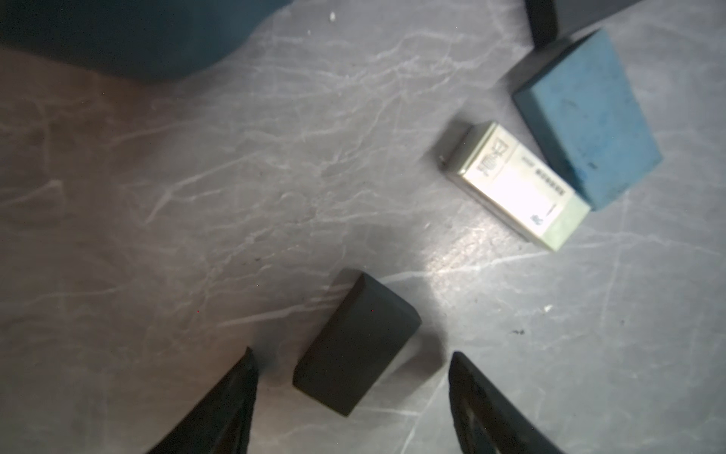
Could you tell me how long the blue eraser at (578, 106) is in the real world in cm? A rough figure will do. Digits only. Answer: 4
